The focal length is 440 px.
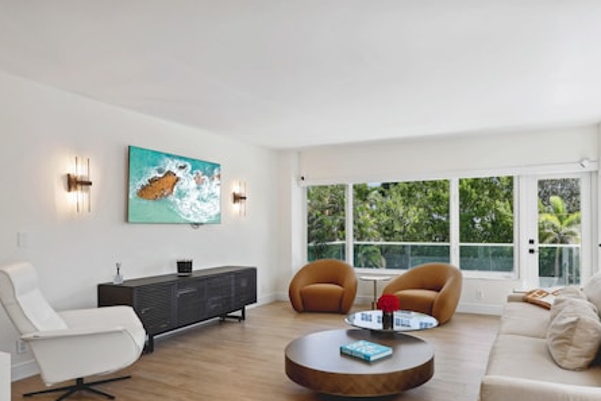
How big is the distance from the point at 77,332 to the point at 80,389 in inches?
25.1

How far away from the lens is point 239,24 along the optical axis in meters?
2.80

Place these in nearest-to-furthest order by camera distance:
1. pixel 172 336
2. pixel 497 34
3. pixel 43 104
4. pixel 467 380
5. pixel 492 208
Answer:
pixel 497 34 < pixel 467 380 < pixel 43 104 < pixel 172 336 < pixel 492 208

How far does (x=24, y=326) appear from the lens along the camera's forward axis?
9.88 ft

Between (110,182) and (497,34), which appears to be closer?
(497,34)

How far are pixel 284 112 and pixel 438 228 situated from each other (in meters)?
2.99

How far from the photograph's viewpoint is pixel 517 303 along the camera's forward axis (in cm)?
421

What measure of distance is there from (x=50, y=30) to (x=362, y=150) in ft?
15.3

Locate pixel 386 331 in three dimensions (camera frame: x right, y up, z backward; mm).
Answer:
(730, -1103, -3648)

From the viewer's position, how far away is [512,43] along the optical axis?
2922 mm

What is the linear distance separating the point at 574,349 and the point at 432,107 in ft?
9.34

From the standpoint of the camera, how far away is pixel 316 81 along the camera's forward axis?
3.81m

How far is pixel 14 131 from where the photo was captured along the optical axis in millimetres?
3887

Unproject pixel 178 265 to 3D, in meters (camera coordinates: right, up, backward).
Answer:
(-1.37, -0.75, -5.18)

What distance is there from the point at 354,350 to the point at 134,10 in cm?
263

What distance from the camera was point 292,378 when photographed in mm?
3120

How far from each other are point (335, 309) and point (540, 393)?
444 centimetres

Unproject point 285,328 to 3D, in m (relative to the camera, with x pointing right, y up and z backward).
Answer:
(-0.17, -1.53, -5.27)

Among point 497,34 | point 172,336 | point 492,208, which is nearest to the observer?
point 497,34

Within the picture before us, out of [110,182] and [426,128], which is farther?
[426,128]

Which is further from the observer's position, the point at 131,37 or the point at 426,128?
the point at 426,128

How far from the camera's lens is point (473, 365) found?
12.2 ft

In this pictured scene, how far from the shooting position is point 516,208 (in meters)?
5.79
